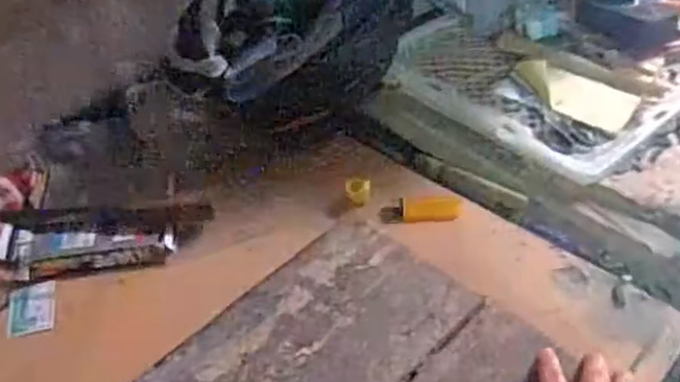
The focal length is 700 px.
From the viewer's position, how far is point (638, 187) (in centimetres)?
77.3

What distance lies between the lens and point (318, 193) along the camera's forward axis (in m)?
0.796

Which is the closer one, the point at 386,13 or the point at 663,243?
the point at 663,243

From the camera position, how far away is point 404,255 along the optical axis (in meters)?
0.677

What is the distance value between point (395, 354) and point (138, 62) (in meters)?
0.518

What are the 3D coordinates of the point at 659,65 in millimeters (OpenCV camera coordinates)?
(430, -169, 938)

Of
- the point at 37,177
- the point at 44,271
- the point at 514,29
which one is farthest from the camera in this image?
the point at 514,29

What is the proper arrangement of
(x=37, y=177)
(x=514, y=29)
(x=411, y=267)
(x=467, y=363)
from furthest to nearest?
(x=514, y=29)
(x=37, y=177)
(x=411, y=267)
(x=467, y=363)

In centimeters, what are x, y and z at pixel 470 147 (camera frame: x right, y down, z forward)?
(16.1, -5.3, 85.8)

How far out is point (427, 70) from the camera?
3.075 feet

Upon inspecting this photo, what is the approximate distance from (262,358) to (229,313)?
6.1cm

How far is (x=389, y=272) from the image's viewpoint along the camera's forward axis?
665 millimetres

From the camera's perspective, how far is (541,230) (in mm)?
776

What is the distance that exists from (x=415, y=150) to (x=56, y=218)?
43.3cm

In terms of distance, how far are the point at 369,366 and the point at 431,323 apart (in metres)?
0.070

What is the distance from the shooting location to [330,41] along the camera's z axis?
85.3 cm

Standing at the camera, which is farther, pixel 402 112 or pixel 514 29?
pixel 514 29

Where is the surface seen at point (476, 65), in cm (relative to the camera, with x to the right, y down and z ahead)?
(18.6, -17.1, 95.1)

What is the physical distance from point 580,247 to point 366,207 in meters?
0.235

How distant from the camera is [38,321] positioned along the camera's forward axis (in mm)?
715

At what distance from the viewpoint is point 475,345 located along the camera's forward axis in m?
0.605

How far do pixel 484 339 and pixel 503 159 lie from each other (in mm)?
293

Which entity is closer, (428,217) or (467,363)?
(467,363)
